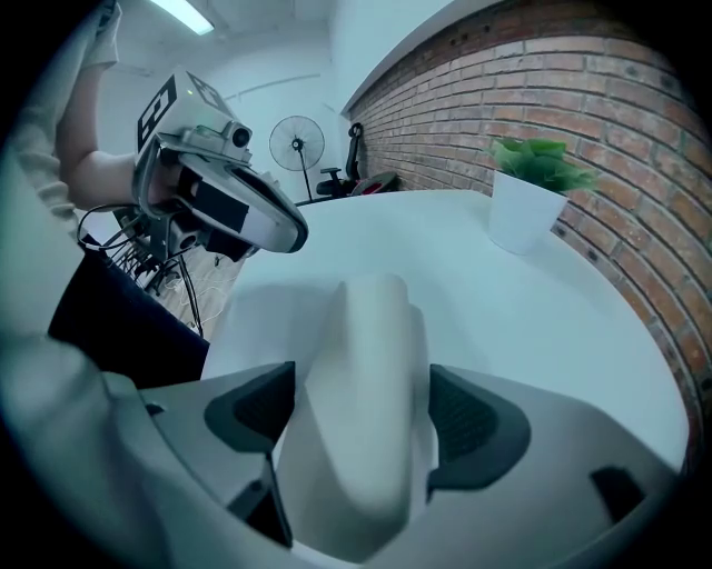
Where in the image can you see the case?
(366, 332)

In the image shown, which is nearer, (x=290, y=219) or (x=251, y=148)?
(x=290, y=219)

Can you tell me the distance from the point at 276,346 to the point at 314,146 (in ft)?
9.70

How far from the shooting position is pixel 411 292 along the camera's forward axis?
0.522 ft

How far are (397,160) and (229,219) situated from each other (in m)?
1.42

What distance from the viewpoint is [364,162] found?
6.266 feet

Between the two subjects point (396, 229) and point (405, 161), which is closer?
point (396, 229)

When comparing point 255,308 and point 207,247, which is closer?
point 207,247

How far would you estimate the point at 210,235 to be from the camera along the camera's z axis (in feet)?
0.39

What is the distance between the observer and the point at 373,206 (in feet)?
1.12

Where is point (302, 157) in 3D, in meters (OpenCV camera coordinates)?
(-0.862, -1.923, 2.101)

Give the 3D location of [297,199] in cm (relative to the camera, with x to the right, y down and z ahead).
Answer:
(-107.5, -148.5, 264.5)

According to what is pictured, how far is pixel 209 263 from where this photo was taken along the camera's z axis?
2035 millimetres

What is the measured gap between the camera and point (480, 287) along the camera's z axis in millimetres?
154

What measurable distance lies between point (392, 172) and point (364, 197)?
3.505 ft

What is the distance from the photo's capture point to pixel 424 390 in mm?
109

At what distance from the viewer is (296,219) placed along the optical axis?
10.9cm

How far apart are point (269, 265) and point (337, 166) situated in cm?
298.3
